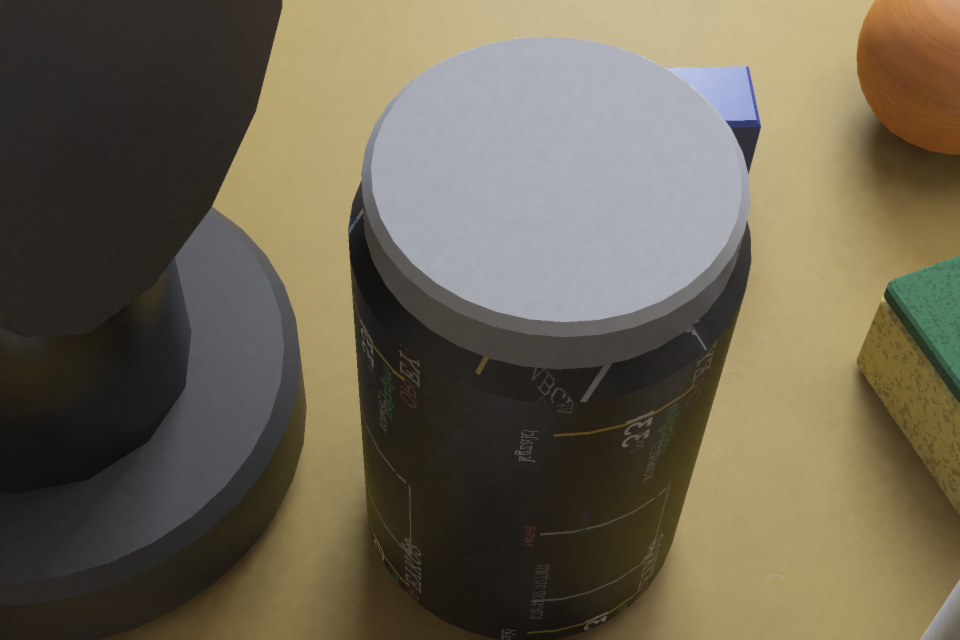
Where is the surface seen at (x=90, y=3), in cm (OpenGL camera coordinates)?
(-6.5, 5.3, -25.6)

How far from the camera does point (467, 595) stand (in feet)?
1.24

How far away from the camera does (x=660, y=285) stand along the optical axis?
29.0 cm

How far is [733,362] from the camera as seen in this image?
451mm

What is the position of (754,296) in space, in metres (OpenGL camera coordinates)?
(0.083, 0.007, -0.465)

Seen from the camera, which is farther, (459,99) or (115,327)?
(115,327)

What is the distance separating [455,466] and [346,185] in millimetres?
178

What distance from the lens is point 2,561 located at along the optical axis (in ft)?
1.22

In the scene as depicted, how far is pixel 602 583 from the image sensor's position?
0.37 metres

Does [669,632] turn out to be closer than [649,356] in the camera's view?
No

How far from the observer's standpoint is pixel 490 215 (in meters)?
0.30

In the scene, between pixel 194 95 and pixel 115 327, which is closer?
pixel 194 95

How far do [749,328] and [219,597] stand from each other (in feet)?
0.57

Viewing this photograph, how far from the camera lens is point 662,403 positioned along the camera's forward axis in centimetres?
31.0

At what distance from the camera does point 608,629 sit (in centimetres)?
40.2

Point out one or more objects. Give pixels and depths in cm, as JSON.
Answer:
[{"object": "jar", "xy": [541, 326], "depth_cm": 28.5}]

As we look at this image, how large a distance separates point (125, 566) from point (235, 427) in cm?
4.5

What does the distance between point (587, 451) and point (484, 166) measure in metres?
0.06
